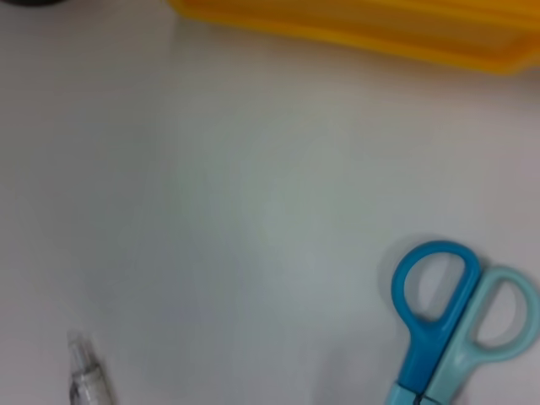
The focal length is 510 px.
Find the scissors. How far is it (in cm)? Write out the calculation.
Position in the image: (443, 356)
Edges: (461, 386), (468, 248)
Apparent size = √((468 - 461)² + (386 - 248)²) = 138 px
Real size ≈ 5.0 cm
Depth = focal length × real size / apparent size = 510 × 5.0 / 138 = 18.5 cm
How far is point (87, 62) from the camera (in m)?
0.21
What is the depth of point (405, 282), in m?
0.19
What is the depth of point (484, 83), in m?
0.19
